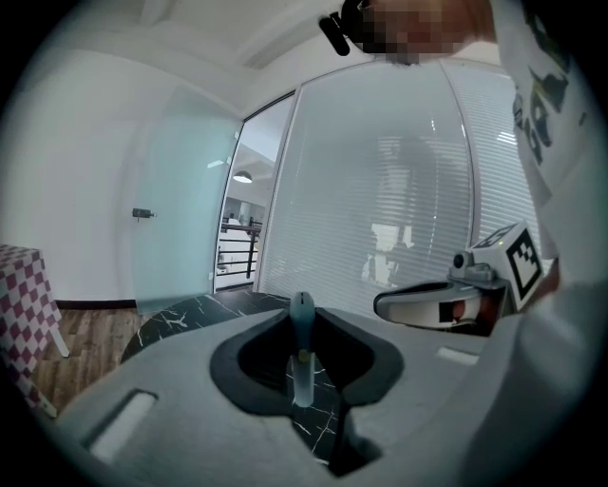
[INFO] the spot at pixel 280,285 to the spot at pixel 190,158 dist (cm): 155.0
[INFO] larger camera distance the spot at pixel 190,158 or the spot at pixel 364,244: spot at pixel 190,158
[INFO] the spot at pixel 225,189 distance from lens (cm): 155.5
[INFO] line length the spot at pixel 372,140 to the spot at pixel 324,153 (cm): 28.4
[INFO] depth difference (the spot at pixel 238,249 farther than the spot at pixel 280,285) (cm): 136.3
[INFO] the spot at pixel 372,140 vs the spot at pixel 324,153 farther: spot at pixel 324,153
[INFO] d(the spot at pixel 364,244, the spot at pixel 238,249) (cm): 215.6
